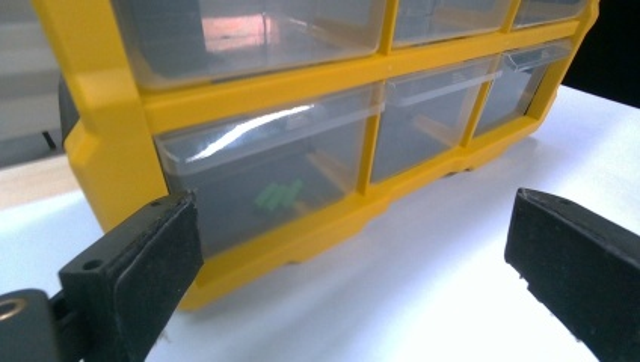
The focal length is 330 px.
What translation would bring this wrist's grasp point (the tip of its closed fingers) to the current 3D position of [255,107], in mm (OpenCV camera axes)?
(-37, -37, 26)

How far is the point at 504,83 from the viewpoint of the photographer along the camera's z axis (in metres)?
0.280

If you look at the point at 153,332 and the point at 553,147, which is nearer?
the point at 153,332

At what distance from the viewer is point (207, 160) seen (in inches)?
5.10

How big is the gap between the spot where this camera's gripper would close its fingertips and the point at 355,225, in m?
0.110

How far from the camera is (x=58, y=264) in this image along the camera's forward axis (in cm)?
19.7

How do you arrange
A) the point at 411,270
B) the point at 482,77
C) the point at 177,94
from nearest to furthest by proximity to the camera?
1. the point at 177,94
2. the point at 411,270
3. the point at 482,77

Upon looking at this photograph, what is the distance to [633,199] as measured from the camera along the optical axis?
0.281 meters

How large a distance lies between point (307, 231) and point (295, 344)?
2.42 inches

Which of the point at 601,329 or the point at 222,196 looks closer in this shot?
the point at 601,329

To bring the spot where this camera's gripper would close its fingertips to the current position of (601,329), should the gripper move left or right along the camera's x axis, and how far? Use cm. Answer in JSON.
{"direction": "right", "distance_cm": 4.6}

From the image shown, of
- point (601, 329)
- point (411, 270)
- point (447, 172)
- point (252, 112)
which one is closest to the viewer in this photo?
point (601, 329)

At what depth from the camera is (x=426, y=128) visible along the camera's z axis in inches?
9.45

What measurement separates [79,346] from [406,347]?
150mm

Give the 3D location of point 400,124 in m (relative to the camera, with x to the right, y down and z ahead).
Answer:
(0.054, -0.037, 0.216)

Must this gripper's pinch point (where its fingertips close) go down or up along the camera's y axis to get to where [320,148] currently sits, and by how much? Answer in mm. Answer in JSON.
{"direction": "up", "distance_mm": 24}

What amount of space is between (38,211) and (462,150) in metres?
0.333

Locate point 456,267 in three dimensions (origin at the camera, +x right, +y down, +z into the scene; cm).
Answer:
(8.8, 5.6, 20.9)

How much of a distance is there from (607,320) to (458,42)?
182mm

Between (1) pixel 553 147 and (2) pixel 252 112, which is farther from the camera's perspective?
(1) pixel 553 147

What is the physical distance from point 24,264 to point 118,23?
0.180 metres

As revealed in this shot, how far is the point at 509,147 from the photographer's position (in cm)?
34.0

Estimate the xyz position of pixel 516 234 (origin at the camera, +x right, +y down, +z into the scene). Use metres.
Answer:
(0.054, 0.015, 0.088)

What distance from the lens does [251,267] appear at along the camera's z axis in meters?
0.177

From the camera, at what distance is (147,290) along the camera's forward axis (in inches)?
2.63

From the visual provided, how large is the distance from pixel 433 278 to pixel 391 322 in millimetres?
43

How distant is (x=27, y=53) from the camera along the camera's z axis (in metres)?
1.006
